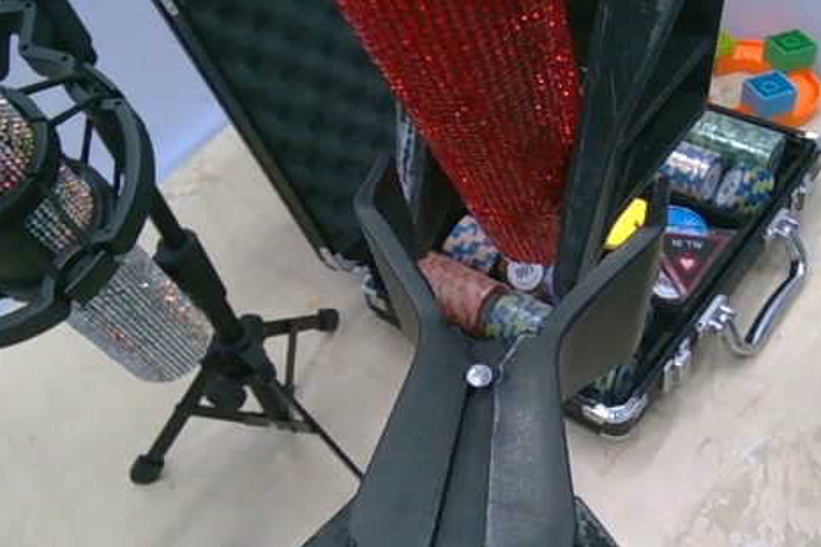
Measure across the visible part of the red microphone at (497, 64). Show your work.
True size ~ 3.6 cm
Edge pixels: (414, 119), (565, 21)
Size in the image = sqrt((565 - 414)**2 + (119 - 21)**2) = 180 px
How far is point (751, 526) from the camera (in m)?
0.421
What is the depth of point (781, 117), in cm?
61.0
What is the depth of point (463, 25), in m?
0.132
